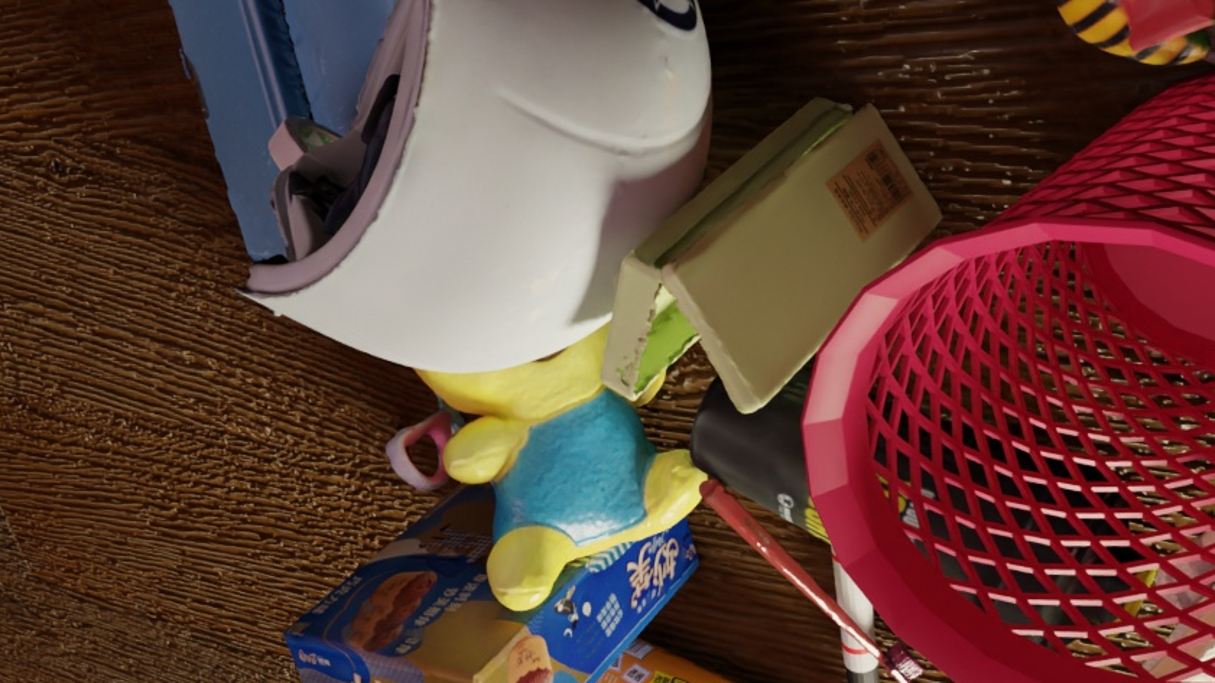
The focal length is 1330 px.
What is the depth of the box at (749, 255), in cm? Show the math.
Opposite edges: (618, 393), (887, 126)
True size ~ 16.2 cm
Size in the image = sqrt((887 - 618)**2 + (393 - 126)**2) = 379 px
Distance = focal length * true size / size in the image = 1330 * 16.2 / 379 = 56.8 cm
